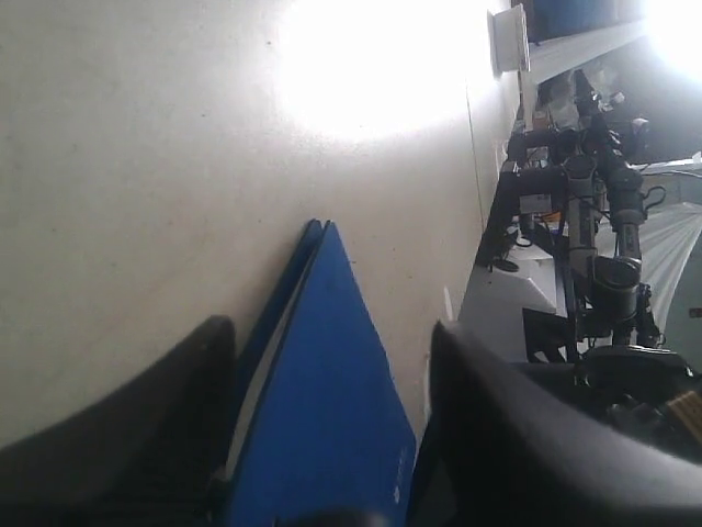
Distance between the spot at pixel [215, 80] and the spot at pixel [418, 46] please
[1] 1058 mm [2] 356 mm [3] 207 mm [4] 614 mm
[2] 356 mm
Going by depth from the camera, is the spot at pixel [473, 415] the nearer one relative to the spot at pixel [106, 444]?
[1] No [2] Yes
[1] No
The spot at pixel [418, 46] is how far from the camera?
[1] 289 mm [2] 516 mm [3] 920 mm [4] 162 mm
[2] 516 mm
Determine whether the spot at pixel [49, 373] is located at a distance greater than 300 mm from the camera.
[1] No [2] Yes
[1] No
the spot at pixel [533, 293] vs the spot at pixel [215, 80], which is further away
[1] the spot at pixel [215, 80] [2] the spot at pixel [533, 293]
[2] the spot at pixel [533, 293]
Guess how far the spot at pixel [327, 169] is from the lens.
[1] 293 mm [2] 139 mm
[1] 293 mm
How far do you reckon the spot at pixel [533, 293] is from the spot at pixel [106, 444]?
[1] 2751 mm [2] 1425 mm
[2] 1425 mm
